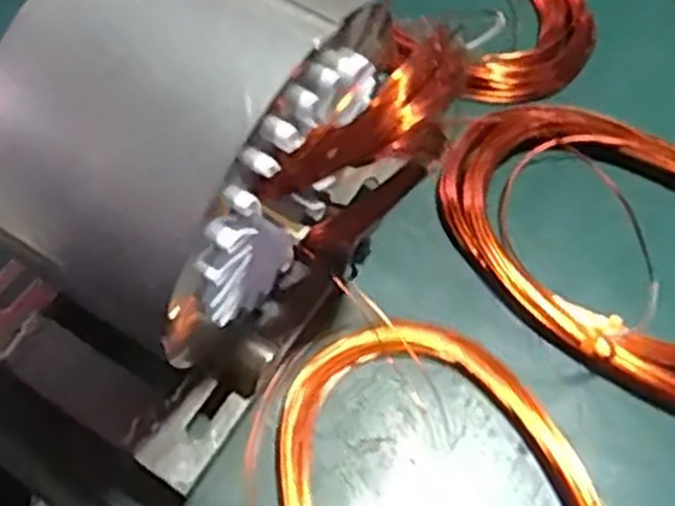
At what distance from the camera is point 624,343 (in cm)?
44.3

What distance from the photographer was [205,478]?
0.40 meters

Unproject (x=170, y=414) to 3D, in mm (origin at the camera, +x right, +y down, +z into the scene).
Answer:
(-73, 70, 374)

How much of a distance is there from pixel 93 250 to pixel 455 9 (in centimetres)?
36.9

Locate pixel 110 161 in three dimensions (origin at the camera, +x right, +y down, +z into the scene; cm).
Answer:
(-7.2, -2.9, 26.4)

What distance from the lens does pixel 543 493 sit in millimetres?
410

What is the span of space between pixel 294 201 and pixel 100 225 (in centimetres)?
10.2

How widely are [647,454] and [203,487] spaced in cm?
20.8

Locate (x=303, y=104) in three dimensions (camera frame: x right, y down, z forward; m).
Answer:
(-0.011, -0.049, 0.275)

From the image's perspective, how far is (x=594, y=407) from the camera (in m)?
0.43

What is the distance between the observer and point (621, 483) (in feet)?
1.38

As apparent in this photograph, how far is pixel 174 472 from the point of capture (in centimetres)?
36.3

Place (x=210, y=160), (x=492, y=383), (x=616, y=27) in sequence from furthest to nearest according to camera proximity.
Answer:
(x=616, y=27) > (x=492, y=383) > (x=210, y=160)

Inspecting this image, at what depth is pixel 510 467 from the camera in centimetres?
41.3

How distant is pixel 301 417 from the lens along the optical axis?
405mm

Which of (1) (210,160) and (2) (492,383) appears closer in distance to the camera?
(1) (210,160)

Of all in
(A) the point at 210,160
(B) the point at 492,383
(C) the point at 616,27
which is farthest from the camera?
(C) the point at 616,27

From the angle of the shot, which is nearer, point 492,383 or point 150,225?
point 150,225

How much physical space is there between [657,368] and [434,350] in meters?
0.11

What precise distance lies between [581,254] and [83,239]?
0.934ft

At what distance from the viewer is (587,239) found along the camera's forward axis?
47.1 cm

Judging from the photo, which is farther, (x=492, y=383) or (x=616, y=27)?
(x=616, y=27)

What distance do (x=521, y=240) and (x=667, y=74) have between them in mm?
164
